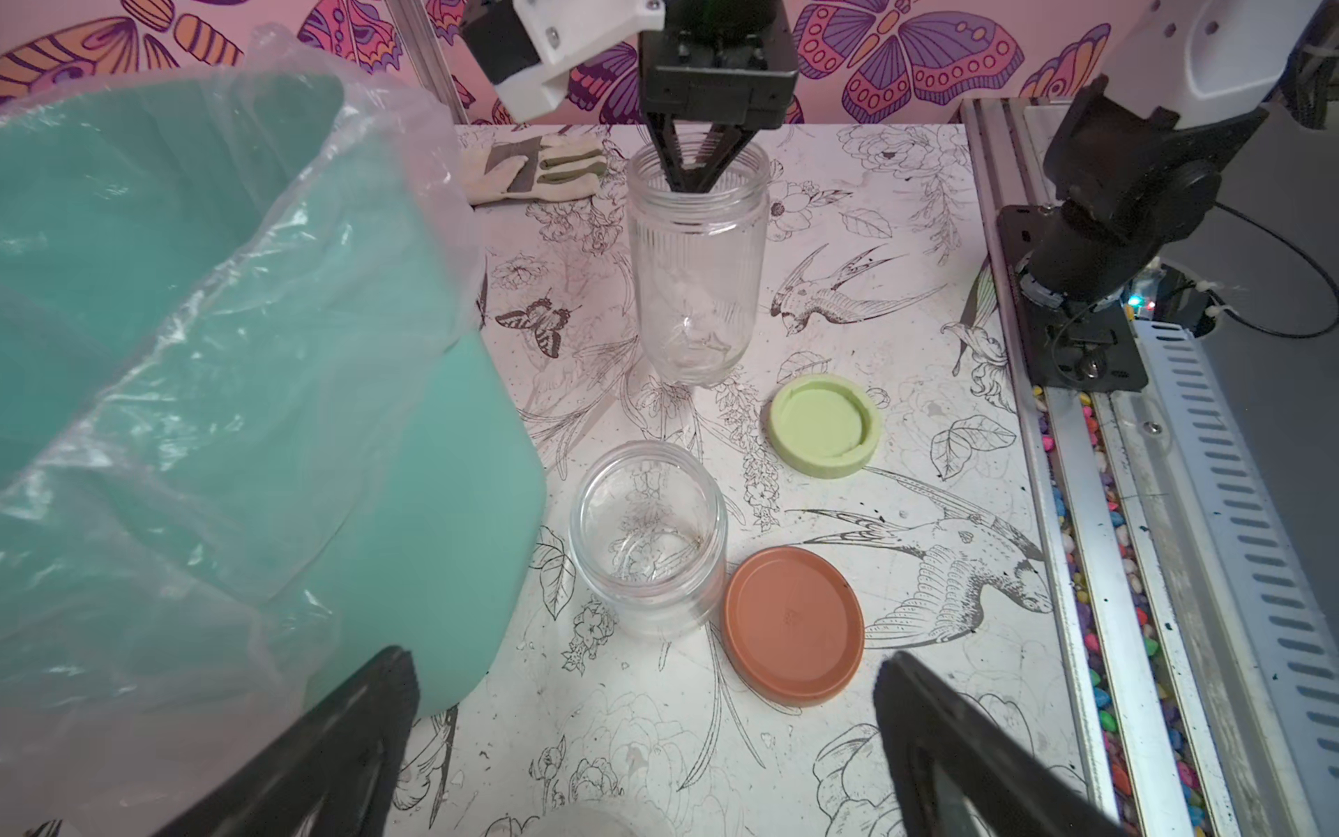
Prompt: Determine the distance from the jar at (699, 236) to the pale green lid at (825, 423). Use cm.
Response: 17.8

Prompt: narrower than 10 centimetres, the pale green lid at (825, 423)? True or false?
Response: True.

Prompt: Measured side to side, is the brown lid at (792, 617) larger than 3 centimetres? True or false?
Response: True.

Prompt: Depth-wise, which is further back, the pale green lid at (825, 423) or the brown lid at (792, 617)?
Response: pale green lid

